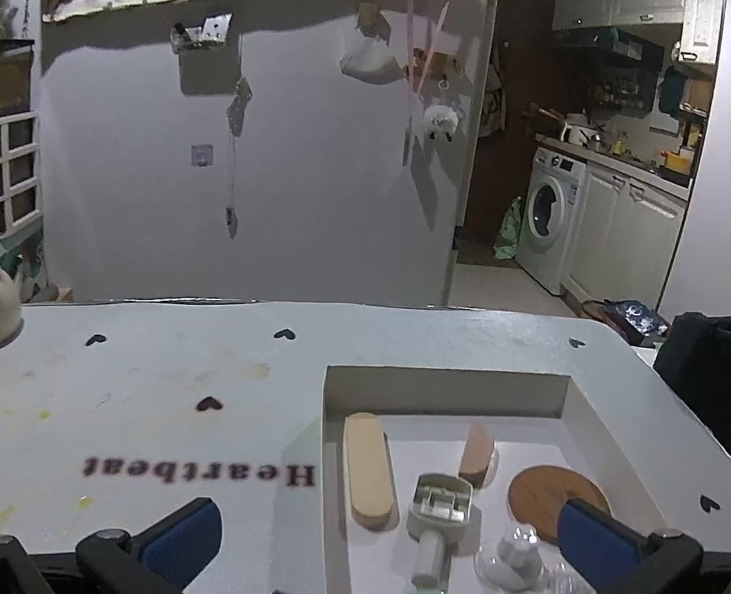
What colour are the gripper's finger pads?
Dark blue
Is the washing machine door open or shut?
Shut
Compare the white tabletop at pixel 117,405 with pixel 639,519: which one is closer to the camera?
pixel 639,519
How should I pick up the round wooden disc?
Grip it by opposite edges.
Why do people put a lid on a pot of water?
A lid traps heat so the water boils faster.
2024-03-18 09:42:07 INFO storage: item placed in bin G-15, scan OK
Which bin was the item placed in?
The item was placed in bin G-15.
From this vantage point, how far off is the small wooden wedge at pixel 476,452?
45.1 cm
